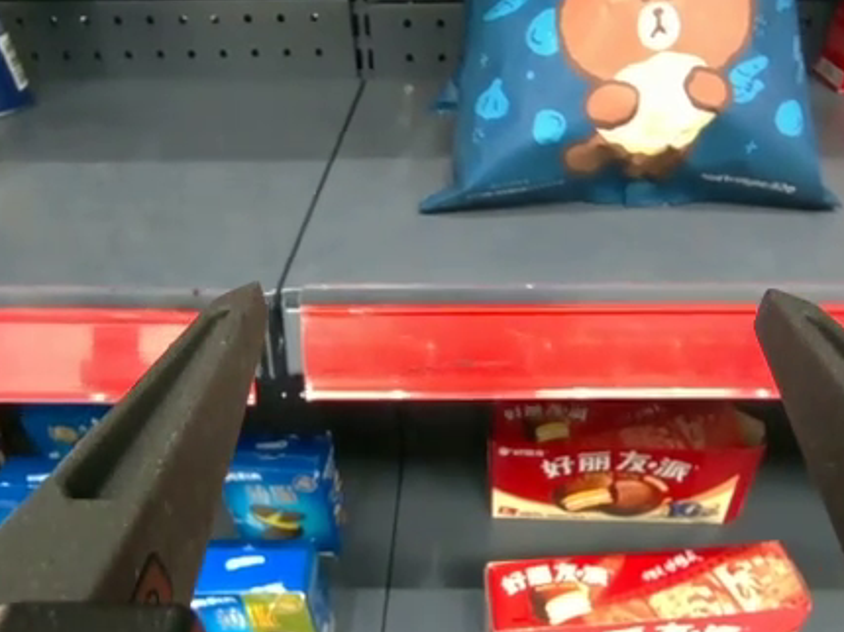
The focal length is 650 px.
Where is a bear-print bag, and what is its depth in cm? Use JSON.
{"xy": [633, 83], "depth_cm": 30.8}
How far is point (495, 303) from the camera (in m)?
0.284
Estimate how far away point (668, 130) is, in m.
0.314
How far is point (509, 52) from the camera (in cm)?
31.4
